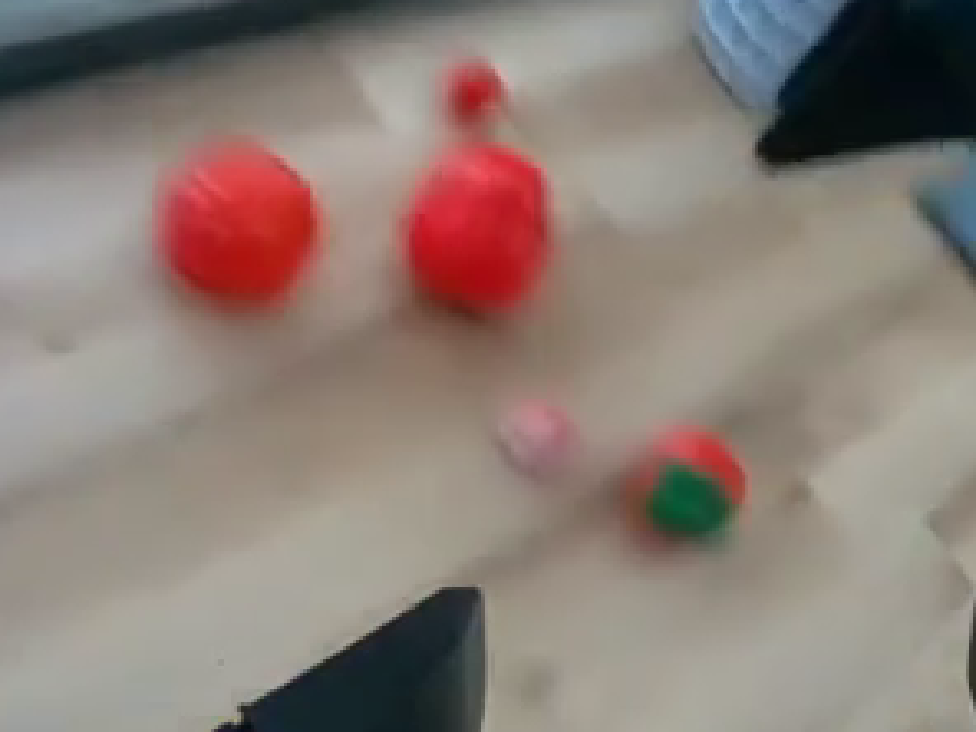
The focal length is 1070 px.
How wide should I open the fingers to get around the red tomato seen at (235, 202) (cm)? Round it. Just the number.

5

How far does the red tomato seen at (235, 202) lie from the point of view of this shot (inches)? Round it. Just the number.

14

